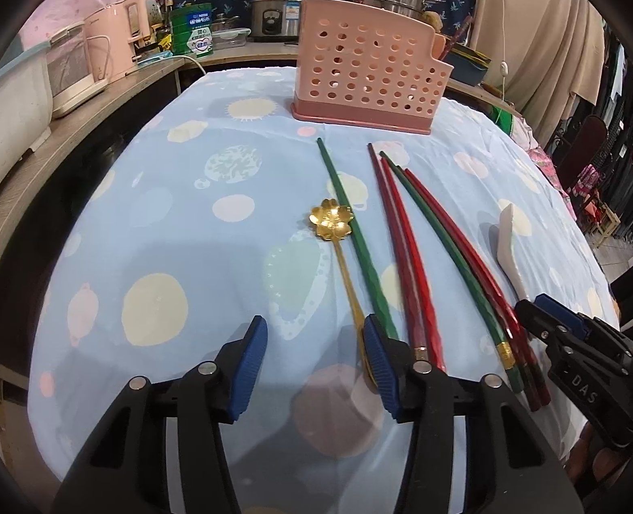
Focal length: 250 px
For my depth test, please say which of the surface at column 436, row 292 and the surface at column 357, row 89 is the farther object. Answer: the surface at column 357, row 89
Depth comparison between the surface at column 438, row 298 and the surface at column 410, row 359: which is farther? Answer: the surface at column 438, row 298
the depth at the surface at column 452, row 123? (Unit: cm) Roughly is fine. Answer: 32 centimetres
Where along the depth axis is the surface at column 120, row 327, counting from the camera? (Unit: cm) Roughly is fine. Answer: 11 centimetres
